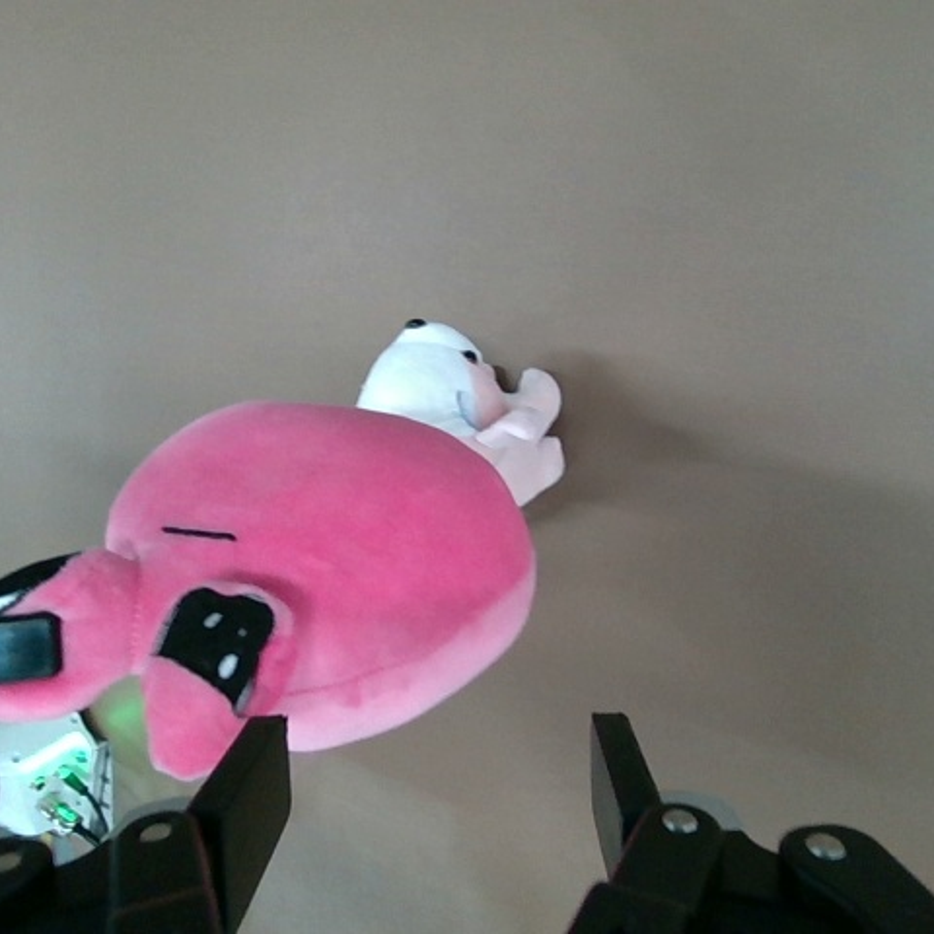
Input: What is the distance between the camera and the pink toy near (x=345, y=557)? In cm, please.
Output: approx. 26.2 cm
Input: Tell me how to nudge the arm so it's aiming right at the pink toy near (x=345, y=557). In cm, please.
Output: left 3.8 cm and up 1.8 cm
